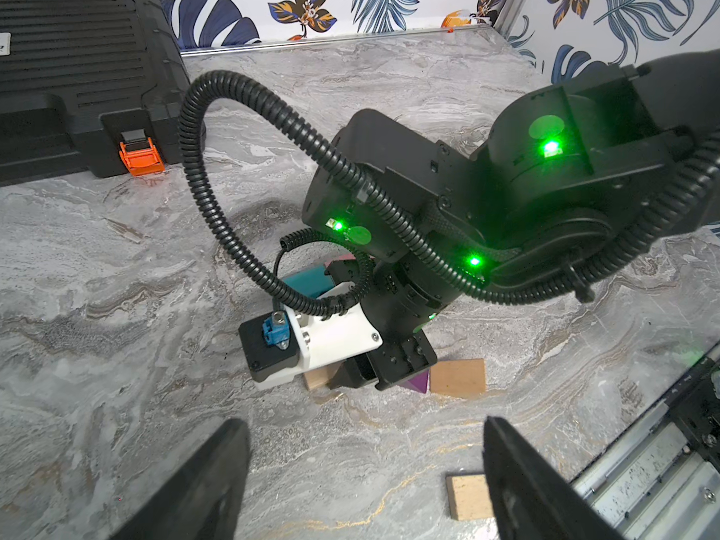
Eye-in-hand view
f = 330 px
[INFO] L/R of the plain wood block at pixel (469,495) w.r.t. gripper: Right.
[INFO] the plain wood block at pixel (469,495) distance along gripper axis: 108mm.
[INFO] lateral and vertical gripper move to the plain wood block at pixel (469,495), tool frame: Right: 90mm; down: 227mm.
